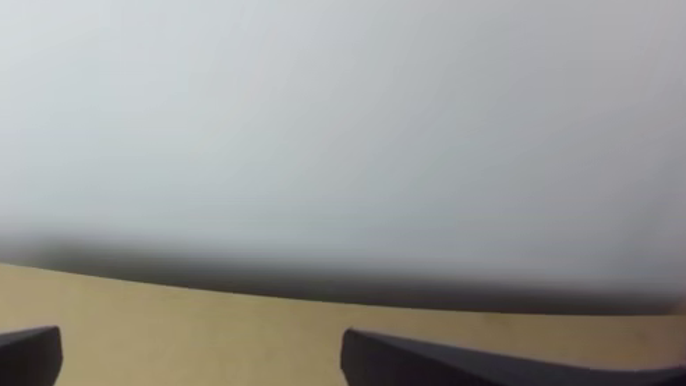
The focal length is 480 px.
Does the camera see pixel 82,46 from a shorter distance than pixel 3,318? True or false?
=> False
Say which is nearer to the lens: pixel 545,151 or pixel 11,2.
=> pixel 11,2
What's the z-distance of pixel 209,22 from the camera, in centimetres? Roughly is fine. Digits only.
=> 42
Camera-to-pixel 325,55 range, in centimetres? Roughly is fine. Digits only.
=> 46
